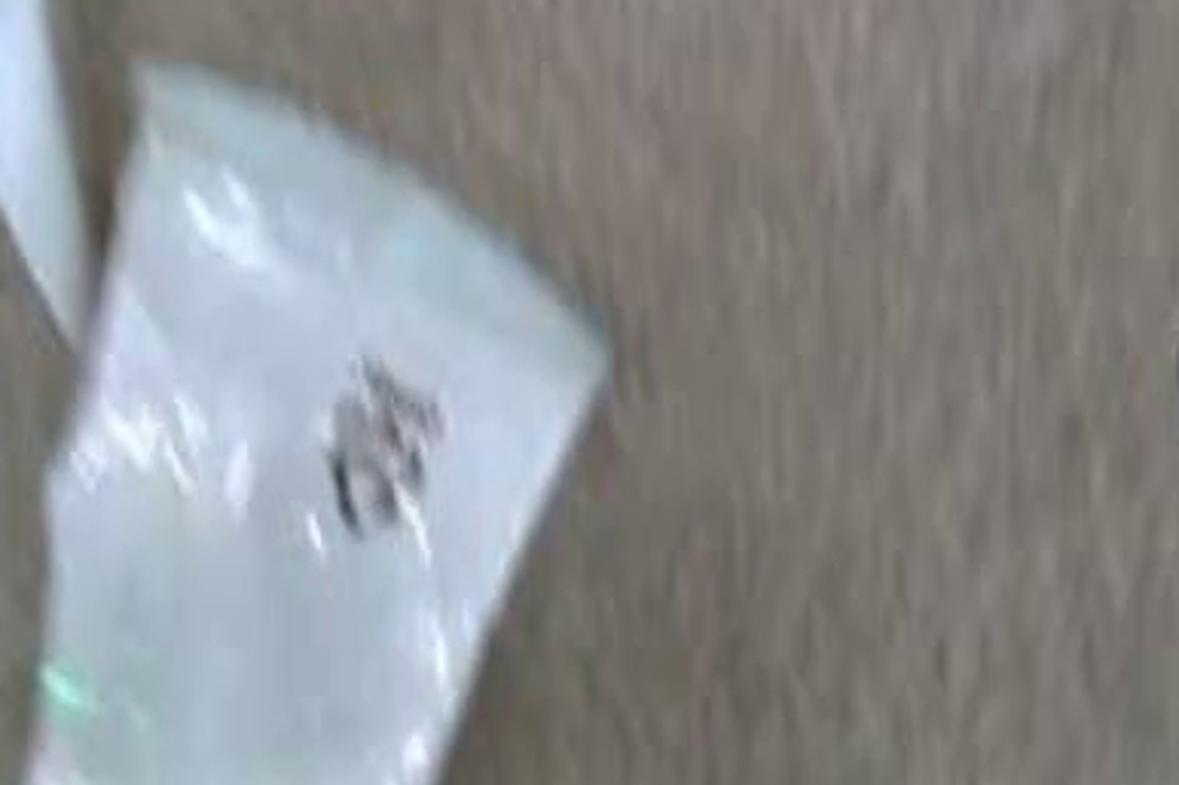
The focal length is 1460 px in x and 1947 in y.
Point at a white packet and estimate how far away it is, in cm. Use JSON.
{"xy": [340, 389], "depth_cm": 17.6}
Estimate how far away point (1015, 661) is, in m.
0.18
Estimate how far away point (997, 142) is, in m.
0.18
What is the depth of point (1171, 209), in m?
0.18
